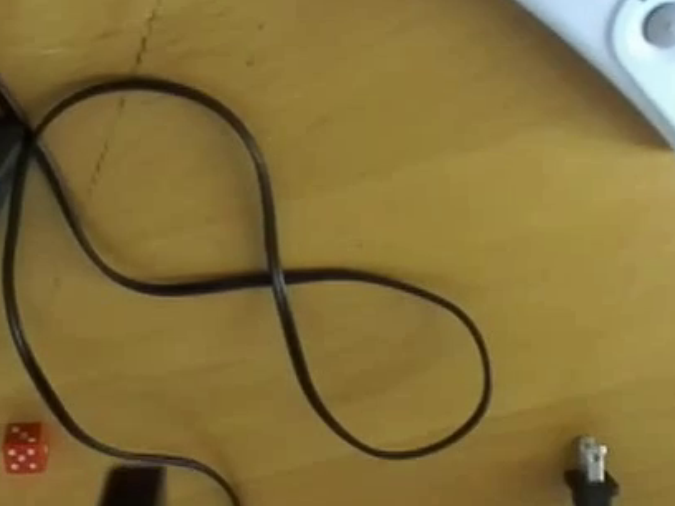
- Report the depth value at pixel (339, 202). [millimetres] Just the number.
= 444
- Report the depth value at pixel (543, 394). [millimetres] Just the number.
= 500
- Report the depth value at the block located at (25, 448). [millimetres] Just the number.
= 486
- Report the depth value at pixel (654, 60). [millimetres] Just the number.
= 387
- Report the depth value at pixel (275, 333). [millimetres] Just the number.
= 473
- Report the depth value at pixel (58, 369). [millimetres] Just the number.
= 473
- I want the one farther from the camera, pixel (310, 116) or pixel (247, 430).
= pixel (247, 430)
